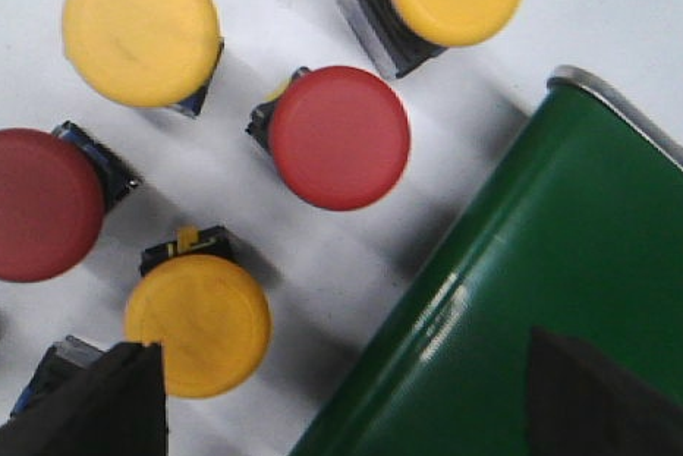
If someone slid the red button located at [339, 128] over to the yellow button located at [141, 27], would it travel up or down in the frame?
up

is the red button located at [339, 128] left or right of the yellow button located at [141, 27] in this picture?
right

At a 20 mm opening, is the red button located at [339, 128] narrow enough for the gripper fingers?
no

